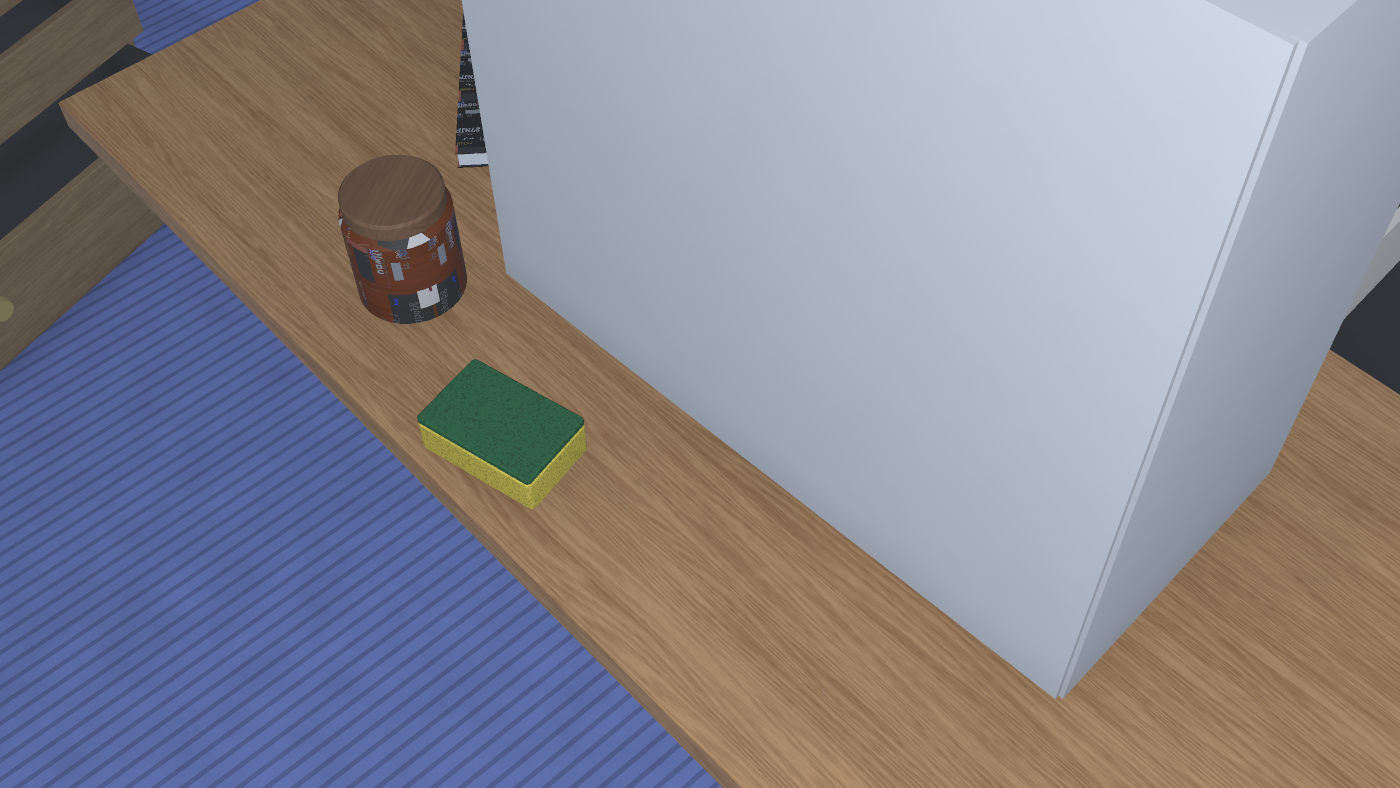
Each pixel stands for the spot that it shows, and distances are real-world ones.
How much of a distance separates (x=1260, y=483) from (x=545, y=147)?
53.0 cm

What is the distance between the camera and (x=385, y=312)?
112.6cm

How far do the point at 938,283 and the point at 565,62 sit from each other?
284 millimetres

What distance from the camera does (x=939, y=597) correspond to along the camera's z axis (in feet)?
3.203

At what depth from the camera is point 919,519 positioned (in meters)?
0.937

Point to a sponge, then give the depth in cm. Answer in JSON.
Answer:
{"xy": [503, 433], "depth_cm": 103.2}

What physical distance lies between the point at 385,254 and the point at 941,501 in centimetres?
43.0

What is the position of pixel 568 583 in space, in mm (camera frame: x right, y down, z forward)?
(-85, 123, 1001)

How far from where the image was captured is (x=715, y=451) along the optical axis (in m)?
1.065

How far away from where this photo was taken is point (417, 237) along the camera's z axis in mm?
1074

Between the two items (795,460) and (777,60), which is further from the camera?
(795,460)

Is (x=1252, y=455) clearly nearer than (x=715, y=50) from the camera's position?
No

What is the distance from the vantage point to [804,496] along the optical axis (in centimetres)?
102.9

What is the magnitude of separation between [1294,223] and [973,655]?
1.238ft

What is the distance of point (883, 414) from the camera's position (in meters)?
0.896

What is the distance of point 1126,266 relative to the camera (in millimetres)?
677

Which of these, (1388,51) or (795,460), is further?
(795,460)

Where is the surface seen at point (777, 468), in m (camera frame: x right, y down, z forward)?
(0.052, 0.050, 1.034)
